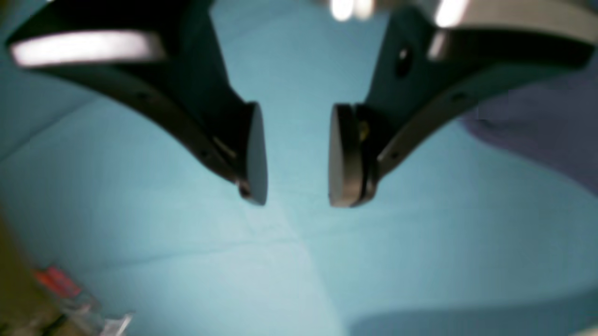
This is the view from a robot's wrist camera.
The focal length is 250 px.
Prompt: is the surface at 574,145 further away than 50 cm from cam
(A) No
(B) Yes
Response: A

Prompt: Depth estimate for the tabletop at 290,262, please.
(A) 24 cm
(B) 50 cm
(C) 34 cm
Response: C

Prompt: What's the depth to the surface at 435,282?
(A) 59 cm
(B) 15 cm
(C) 30 cm
Response: C

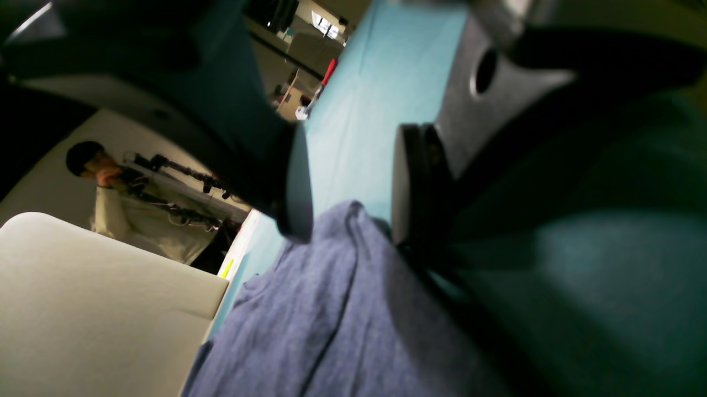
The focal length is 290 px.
Prompt: is the T-shirt at 331,320 further away than 30 cm from cam
(A) Yes
(B) No
Response: B

Prompt: Depth estimate for the surface at 100,370, please.
(A) 27 cm
(B) 80 cm
(C) 55 cm
(D) 38 cm
Response: C

Prompt: What's the depth to the surface at 17,268?
(A) 271 cm
(B) 125 cm
(C) 58 cm
(D) 27 cm
Response: C

